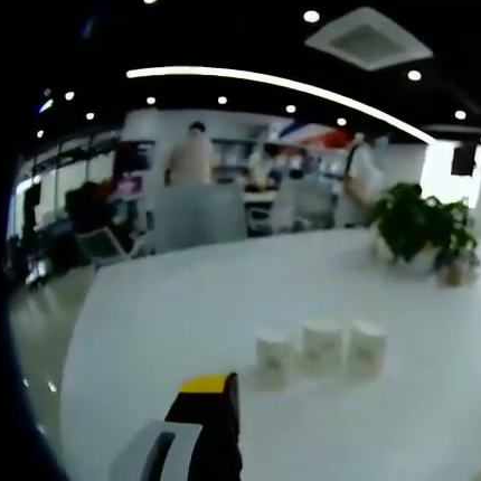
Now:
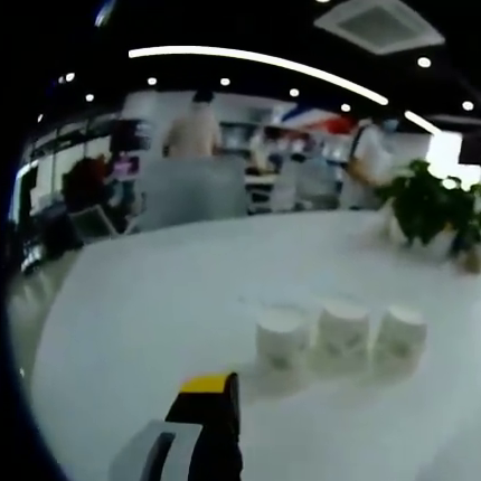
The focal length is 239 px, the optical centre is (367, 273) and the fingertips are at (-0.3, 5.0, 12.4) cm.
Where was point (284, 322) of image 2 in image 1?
[283, 336]
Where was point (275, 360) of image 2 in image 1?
[276, 369]
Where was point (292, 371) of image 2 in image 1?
[290, 378]
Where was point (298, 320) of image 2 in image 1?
[295, 335]
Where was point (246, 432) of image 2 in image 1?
[245, 433]
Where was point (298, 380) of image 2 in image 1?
[295, 386]
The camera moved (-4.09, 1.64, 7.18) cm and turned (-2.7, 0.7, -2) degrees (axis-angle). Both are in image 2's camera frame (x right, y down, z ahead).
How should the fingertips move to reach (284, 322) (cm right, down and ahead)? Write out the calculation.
Match in image 1: (283, 336)
Lens distortion: too large to triangulate
Depth by eye ~ 21.5 cm
Right of the camera ~ -7.9 cm
Down from the camera ~ 4.7 cm
From the fingertips = (right, down, depth) - fingertips = (-7.9, 4.7, 21.5) - (-0.3, 5.0, 12.4) = (-7.6, -0.3, 9.1) cm
Between the fingers? no
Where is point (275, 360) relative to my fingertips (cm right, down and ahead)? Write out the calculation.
Match in image 1: (276, 369)
Lens distortion: too large to triangulate
Depth by eye ~ 20.9 cm
Right of the camera ~ -8.9 cm
Down from the camera ~ 8.5 cm
From the fingertips = (right, down, depth) - fingertips = (-8.9, 8.5, 20.9) - (-0.3, 5.0, 12.4) = (-8.6, 3.5, 8.5) cm
Between the fingers? no
